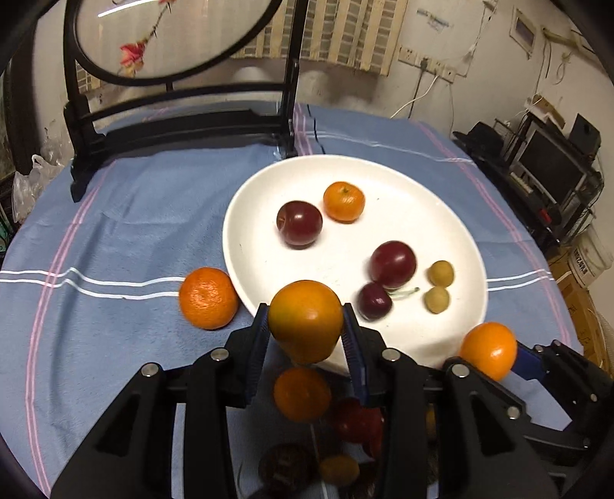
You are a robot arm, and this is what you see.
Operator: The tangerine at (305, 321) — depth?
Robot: 10.2 centimetres
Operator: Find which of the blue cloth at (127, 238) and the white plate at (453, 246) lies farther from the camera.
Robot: the white plate
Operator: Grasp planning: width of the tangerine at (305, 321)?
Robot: 3.6 centimetres
